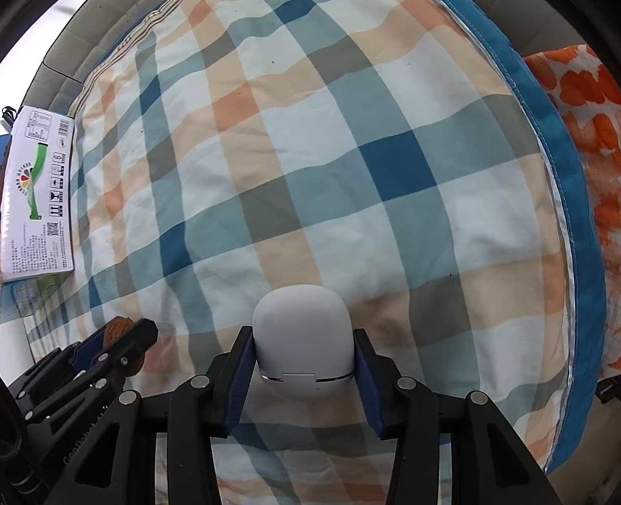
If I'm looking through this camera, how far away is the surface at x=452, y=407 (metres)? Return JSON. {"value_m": 0.060}
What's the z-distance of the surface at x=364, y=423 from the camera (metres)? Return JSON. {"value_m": 0.121}
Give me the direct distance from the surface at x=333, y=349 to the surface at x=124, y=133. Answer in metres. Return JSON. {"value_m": 0.248}
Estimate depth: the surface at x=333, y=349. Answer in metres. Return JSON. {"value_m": 0.095}
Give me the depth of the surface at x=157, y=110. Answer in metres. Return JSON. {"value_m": 0.155}
